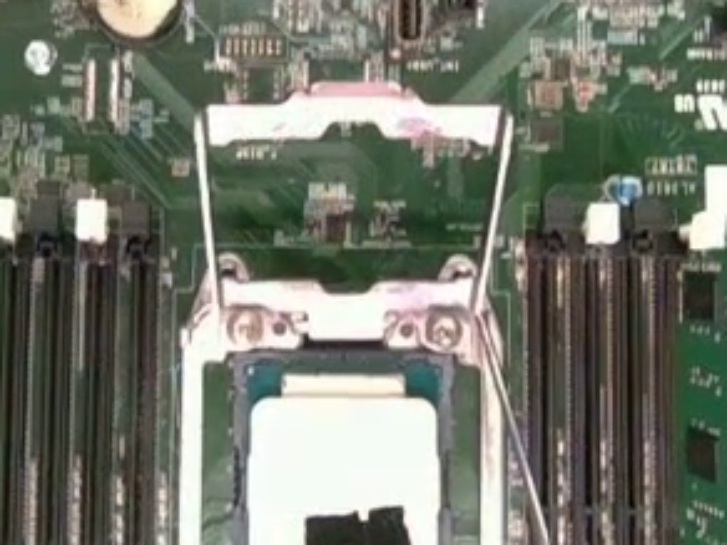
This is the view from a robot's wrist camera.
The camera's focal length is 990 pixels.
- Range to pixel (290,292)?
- The camera sees pixel (290,292) at a depth of 232 mm.
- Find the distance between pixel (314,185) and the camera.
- Pixel (314,185) sits 237 mm from the camera.
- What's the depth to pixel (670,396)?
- The distance from the camera to pixel (670,396) comes out to 238 mm.
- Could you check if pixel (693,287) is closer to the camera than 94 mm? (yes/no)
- No
